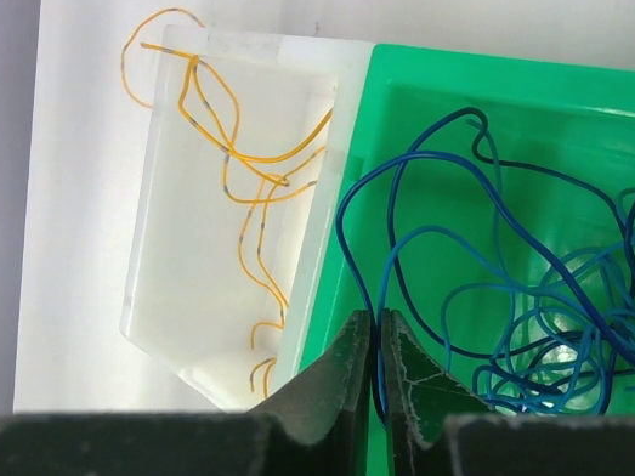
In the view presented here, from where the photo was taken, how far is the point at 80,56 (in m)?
0.497

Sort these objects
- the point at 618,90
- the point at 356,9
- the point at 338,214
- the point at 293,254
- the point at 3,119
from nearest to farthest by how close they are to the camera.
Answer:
the point at 618,90 < the point at 338,214 < the point at 356,9 < the point at 293,254 < the point at 3,119

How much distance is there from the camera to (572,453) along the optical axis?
0.031 metres

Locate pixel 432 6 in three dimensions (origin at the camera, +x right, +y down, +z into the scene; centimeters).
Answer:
(5.0, -10.0, 22.6)

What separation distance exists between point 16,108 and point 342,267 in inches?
22.82

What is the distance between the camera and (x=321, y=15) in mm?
276

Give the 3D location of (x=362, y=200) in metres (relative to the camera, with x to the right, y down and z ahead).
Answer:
(0.014, -0.011, 0.154)

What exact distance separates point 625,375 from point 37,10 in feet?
2.178

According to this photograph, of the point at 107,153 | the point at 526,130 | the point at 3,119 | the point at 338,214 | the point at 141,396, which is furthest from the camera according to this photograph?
the point at 3,119

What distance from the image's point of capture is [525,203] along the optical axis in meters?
0.184

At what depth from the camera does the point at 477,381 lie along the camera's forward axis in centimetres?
18.9

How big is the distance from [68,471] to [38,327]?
0.605m

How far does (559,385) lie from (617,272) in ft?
0.148

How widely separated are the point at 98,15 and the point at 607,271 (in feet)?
1.509

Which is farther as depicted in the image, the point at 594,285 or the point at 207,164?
the point at 207,164

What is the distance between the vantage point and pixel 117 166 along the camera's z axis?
44.3 cm

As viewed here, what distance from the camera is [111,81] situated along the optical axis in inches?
17.80

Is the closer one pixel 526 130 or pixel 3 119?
pixel 526 130

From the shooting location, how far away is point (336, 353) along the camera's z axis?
106mm

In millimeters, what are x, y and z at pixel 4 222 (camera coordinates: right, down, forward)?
(-344, -16, 625)

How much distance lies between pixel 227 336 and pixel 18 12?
0.492 m

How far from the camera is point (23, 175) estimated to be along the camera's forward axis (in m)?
0.627
